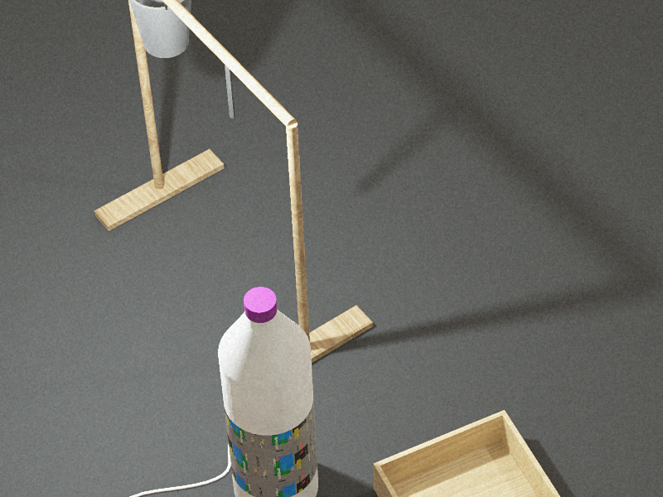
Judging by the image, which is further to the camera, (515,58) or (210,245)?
(515,58)

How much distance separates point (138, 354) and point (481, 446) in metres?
0.390

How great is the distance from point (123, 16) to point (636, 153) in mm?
669

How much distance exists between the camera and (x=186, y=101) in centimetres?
248.3

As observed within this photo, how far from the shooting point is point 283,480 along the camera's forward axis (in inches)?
80.49

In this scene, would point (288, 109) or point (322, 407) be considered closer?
point (322, 407)

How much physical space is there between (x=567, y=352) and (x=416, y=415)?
0.184 m

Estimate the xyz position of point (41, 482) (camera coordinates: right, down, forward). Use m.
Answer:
(-0.302, 0.244, 2.138)

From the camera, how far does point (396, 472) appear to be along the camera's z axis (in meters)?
2.109

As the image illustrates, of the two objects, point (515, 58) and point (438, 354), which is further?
point (515, 58)

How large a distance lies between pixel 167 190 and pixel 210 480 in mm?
399

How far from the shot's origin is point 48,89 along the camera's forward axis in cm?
250.3

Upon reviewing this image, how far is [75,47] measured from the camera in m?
2.547

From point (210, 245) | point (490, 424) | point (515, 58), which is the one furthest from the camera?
point (515, 58)

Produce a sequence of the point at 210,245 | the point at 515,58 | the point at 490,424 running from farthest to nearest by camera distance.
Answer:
the point at 515,58, the point at 210,245, the point at 490,424

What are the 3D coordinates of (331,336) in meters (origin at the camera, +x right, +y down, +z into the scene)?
(0.000, 0.096, 2.234)

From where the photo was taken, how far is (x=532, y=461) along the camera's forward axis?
2082mm

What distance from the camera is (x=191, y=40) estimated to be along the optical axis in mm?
2550

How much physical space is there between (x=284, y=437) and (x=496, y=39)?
29.41 inches

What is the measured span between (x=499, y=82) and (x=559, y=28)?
0.397 ft

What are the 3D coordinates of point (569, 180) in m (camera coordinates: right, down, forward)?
(0.277, -0.079, 2.385)

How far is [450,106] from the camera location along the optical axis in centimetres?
246.6

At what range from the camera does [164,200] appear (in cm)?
237.9
